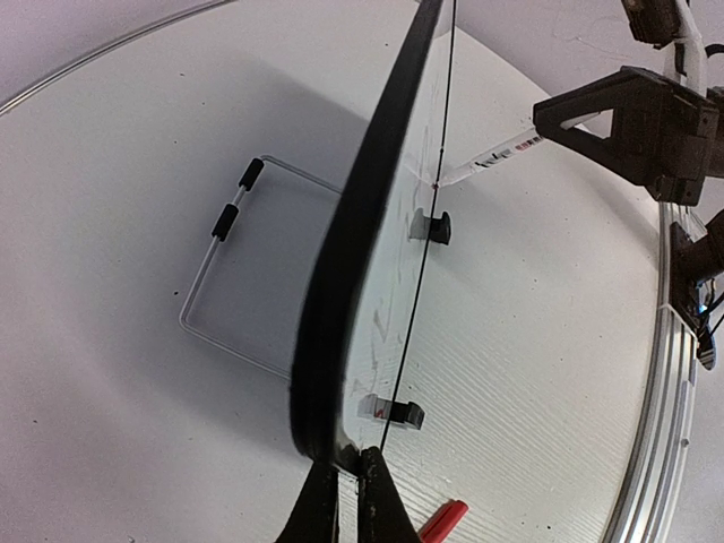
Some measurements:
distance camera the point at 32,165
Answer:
The point at 32,165 sits about 24.6 cm away.
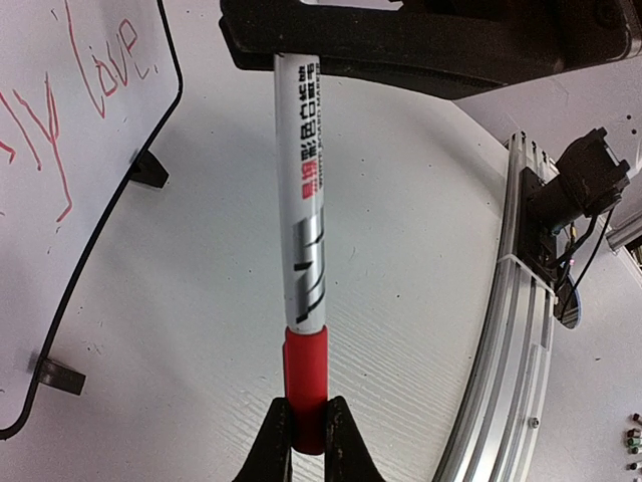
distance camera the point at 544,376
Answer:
The point at 544,376 sits about 27.4 cm away.
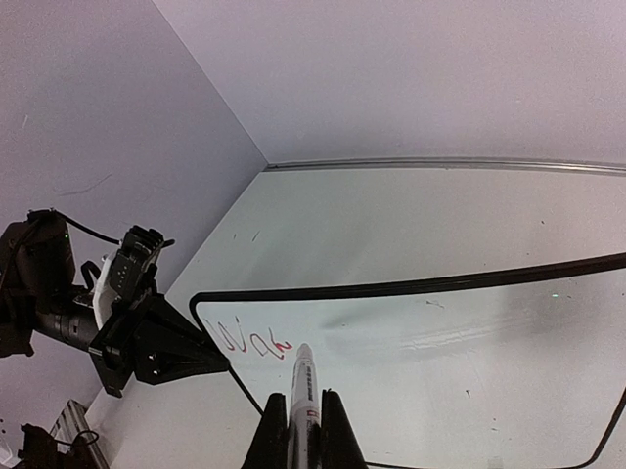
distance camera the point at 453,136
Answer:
The point at 453,136 sits about 50.2 cm away.
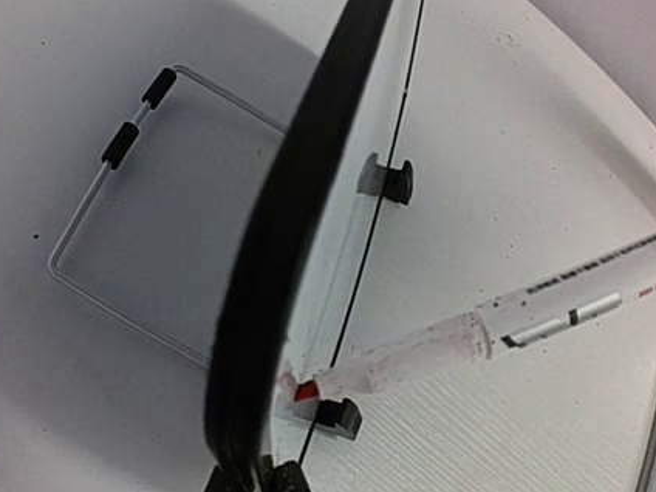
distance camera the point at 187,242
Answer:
The point at 187,242 sits about 27.2 cm away.
